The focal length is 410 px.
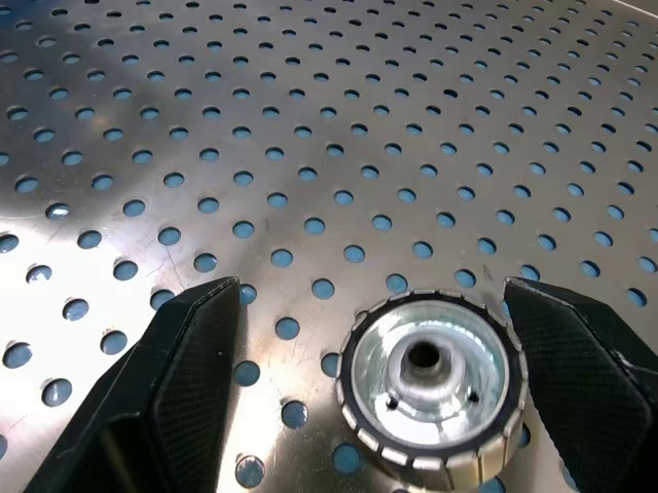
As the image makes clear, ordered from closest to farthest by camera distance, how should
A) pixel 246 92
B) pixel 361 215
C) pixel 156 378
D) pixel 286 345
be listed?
pixel 156 378
pixel 286 345
pixel 361 215
pixel 246 92

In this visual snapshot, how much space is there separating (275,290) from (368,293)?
0.03 metres

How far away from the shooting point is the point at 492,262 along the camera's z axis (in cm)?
12.8

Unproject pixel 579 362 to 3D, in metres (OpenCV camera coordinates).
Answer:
(0.047, 0.021, 0.073)

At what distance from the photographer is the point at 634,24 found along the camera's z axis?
0.24m

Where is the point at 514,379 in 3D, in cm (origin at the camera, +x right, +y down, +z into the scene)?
(4.2, 2.9, 8.7)

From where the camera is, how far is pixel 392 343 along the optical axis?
0.10 m

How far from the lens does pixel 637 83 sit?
204 mm

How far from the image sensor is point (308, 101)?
0.531 ft

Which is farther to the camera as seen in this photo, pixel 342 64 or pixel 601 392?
pixel 342 64

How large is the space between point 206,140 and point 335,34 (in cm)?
9.4

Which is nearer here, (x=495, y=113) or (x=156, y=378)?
(x=156, y=378)

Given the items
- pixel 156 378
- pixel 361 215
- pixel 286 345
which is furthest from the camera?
pixel 361 215

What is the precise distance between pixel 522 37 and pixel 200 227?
0.20m

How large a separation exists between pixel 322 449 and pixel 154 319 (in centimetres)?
4.9

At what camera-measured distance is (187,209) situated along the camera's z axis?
0.13 metres

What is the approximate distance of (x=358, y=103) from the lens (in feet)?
0.54

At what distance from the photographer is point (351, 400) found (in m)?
0.09

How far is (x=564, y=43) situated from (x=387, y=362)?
217 millimetres

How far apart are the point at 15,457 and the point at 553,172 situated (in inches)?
7.33

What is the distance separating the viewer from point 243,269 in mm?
117

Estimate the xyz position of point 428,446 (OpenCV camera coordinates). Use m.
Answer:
(0.022, 0.042, 0.083)

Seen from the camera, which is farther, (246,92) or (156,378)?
(246,92)
